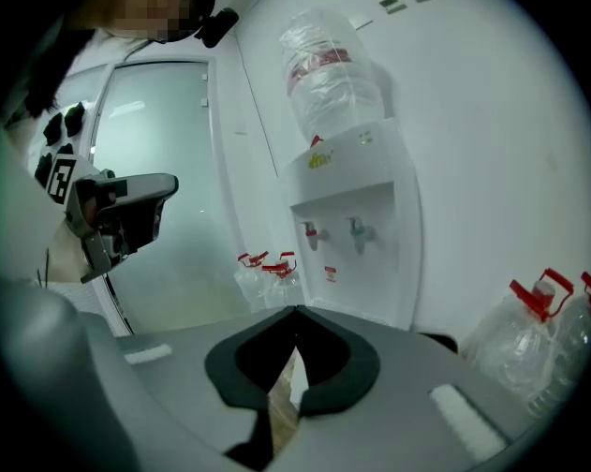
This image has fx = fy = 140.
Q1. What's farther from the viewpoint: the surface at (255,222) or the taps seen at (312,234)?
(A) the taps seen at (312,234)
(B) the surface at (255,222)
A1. B

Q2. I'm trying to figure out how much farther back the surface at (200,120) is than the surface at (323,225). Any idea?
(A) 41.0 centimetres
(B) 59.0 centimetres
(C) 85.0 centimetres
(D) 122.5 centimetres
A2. A

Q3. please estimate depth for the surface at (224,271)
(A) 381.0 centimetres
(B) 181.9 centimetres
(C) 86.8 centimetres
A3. C

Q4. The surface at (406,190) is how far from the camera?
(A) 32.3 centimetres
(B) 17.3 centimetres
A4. B

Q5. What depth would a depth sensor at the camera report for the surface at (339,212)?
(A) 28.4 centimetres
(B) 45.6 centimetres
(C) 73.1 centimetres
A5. A

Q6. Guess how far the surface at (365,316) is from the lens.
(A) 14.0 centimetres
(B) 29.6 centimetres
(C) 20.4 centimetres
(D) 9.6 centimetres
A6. B

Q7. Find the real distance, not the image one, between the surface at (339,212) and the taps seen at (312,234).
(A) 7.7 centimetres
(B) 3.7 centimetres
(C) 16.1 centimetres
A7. A

